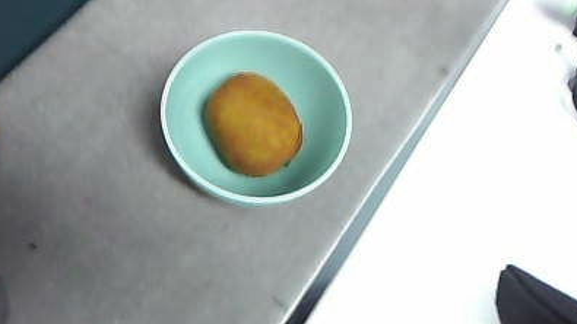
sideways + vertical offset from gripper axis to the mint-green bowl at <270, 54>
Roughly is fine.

right 10 millimetres and down 39 millimetres

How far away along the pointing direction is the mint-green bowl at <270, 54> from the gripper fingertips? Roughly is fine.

about 330 millimetres

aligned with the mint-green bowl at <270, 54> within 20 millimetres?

no

